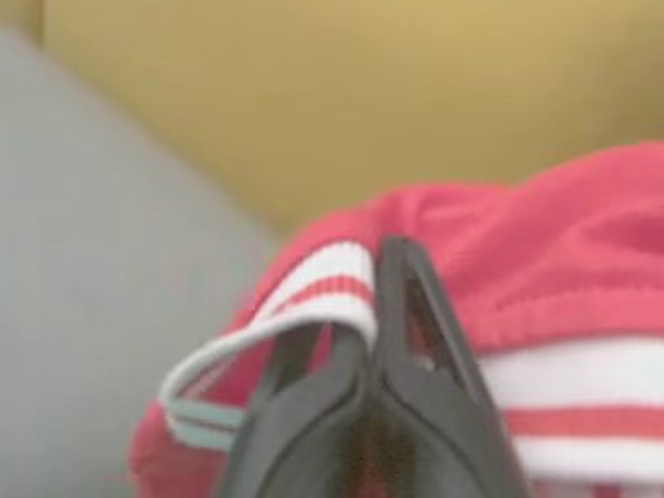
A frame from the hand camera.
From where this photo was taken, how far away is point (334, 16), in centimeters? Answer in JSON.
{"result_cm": 85.9}
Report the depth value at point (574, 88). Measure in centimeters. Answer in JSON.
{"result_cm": 67.2}
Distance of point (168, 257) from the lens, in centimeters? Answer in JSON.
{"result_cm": 79.4}
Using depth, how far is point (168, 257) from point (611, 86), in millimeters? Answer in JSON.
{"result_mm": 425}
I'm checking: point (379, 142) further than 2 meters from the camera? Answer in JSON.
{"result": false}
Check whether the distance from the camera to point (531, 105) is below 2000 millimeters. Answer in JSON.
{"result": true}
